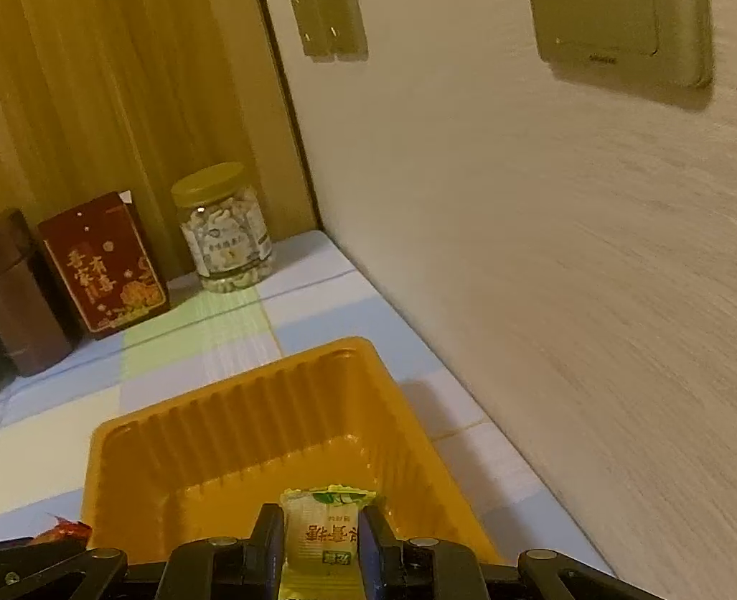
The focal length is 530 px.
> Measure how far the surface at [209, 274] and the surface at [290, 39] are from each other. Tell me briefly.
I'd say 29.8 cm.
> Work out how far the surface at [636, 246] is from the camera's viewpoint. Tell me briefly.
The depth is 19.1 cm.
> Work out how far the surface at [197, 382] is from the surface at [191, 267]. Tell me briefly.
roughly 25.9 cm
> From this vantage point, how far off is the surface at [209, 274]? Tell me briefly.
62.8 cm from the camera.
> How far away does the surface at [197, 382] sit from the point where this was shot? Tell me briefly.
Somewhere near 48.9 cm.
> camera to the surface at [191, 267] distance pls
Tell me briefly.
Its depth is about 70.4 cm.
